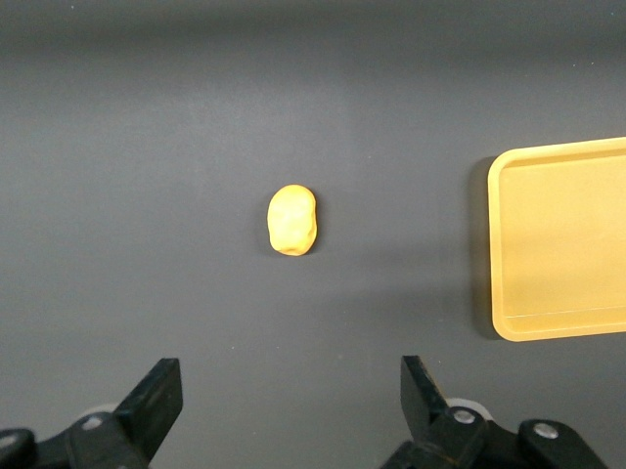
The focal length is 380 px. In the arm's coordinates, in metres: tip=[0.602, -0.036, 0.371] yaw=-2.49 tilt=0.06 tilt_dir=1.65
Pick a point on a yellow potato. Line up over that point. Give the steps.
Yellow potato: pixel (291, 224)
Going straight down, the gripper lands at: (317, 247)
Error right in the picture ≈ -0.029 m
Error up in the picture ≈ 0.037 m
Picture right, in the arm's axes = (cos(yaw), sin(yaw)) = (cos(-2.49), sin(-2.49)) = (-0.795, -0.606)
Picture up, in the arm's axes = (-sin(yaw), cos(yaw)) = (0.606, -0.795)
Move = error right × picture right + error up × picture up = -0.029 × (-0.795, -0.606) + 0.037 × (0.606, -0.795) = (0.045, -0.012) m
New position = tip + move = (0.602, -0.036) + (0.045, -0.012) = (0.647, -0.048) m
Length of the move = √(0.045² + (-0.012)²) = 0.047 m
Already lined up (within 0.02 m)? 0.047 ≥ 0.02, so no
